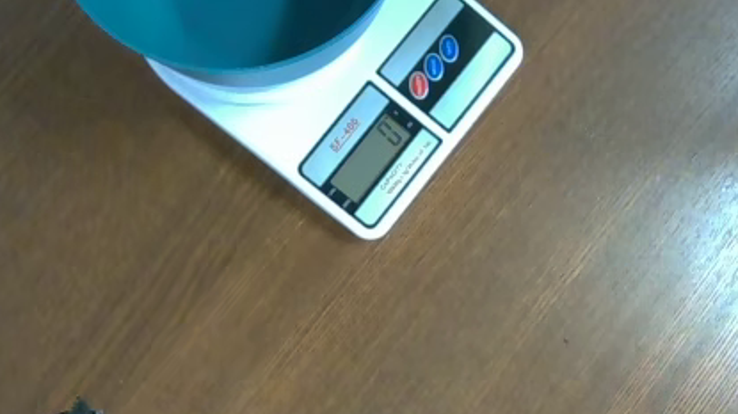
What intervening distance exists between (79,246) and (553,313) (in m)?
0.286

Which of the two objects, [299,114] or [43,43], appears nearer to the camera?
[299,114]

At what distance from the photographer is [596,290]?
0.341 metres

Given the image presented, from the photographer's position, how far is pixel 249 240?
346 millimetres

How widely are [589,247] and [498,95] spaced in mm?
109

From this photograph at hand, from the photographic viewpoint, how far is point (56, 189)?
0.351m

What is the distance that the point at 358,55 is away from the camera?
0.340 metres

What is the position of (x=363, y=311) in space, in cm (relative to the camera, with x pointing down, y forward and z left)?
(6.2, 33.9, 0.3)

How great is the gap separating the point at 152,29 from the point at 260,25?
5.7 cm

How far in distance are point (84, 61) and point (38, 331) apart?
0.546 feet

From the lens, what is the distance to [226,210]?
1.144 ft

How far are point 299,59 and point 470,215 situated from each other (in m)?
0.147

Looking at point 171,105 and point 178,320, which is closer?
point 178,320

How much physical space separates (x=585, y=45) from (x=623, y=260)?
0.448 feet

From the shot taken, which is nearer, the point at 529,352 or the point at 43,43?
the point at 529,352

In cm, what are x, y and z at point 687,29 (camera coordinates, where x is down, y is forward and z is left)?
(-11.3, 36.8, -20.2)

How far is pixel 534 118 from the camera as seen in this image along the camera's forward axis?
358 mm

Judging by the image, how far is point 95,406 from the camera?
330 millimetres

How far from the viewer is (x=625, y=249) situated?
1.132 feet

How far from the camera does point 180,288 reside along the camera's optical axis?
34.1 centimetres

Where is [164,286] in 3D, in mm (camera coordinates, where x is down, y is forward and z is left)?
(48, 341, 121)
